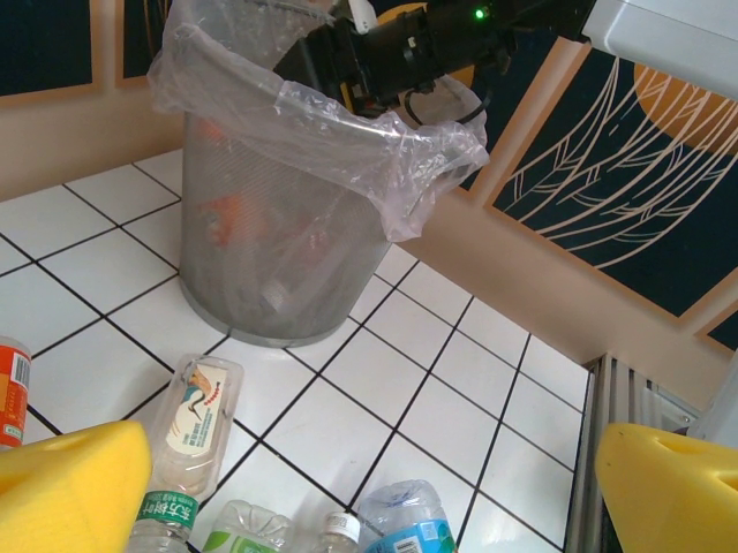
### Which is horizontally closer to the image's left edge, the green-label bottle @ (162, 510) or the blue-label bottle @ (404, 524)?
The green-label bottle

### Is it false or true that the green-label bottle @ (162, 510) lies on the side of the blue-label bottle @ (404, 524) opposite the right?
True

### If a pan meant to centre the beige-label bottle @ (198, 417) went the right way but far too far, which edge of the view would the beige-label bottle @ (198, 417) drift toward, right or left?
Right

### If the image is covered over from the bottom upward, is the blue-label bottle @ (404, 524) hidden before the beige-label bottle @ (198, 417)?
Yes

